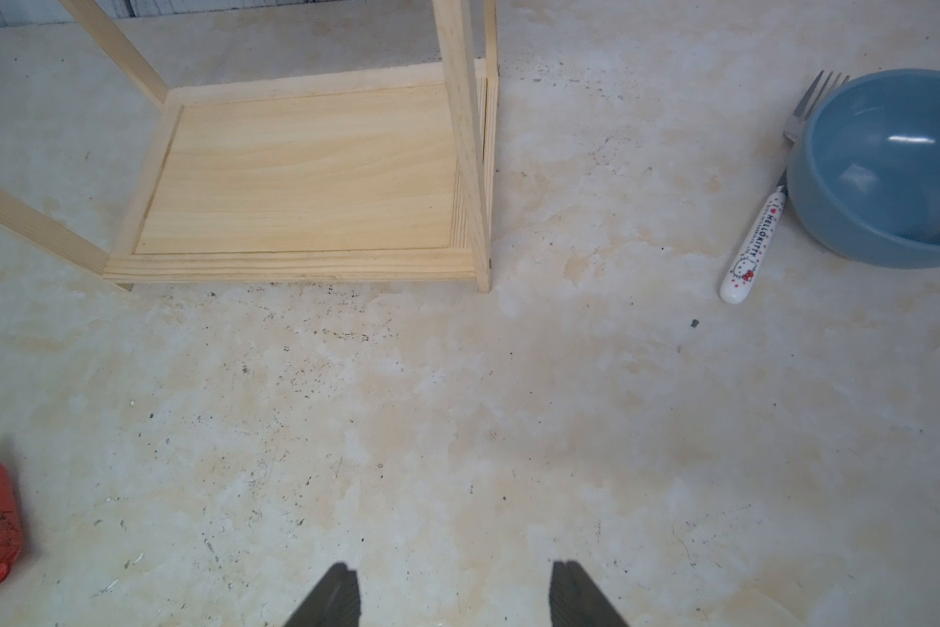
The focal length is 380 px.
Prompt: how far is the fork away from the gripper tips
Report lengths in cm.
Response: 25.1

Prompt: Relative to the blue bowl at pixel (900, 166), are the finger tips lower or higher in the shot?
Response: lower

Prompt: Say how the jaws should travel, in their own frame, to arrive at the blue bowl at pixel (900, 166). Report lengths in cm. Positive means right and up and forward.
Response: (27.9, 7.7, 20.7)

